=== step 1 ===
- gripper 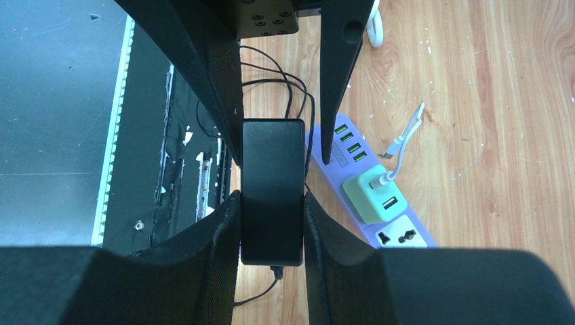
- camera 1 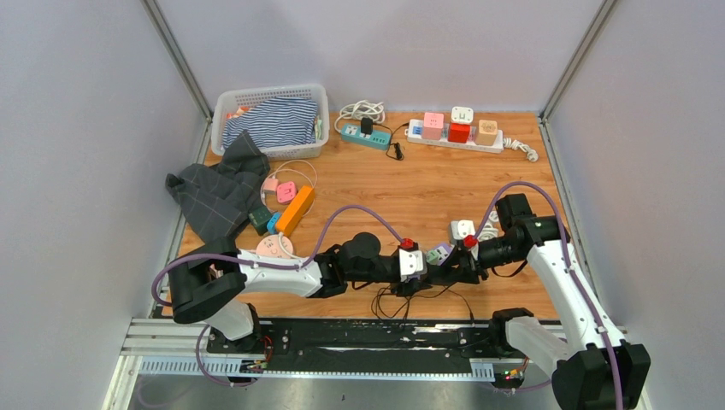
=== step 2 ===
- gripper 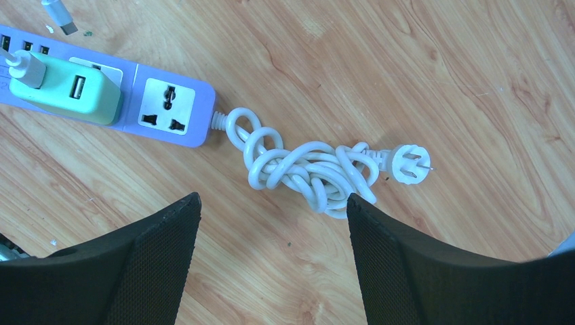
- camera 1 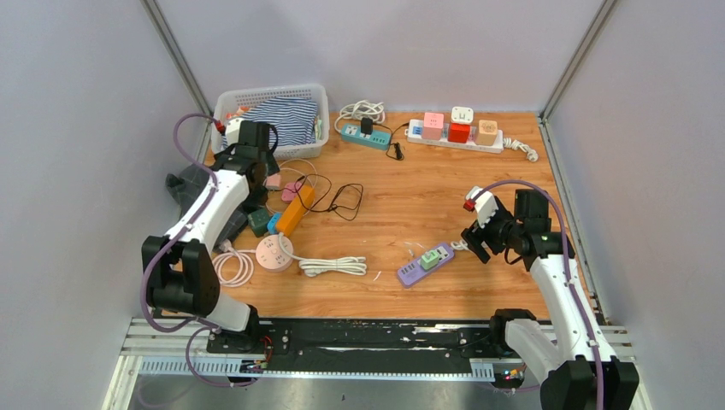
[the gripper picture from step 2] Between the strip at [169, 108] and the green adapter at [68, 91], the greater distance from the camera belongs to the strip.
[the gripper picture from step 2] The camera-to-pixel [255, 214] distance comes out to 0.257 m.
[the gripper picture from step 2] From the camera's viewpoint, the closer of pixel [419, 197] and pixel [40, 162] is pixel [40, 162].
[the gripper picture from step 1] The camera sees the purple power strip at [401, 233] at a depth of 0.254 m.
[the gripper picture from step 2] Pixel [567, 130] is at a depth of 0.306 m.
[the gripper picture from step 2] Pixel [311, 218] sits 0.267 m from the camera.
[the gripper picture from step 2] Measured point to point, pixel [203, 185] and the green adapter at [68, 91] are 0.119 m apart.
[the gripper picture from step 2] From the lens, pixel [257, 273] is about 0.264 m away.
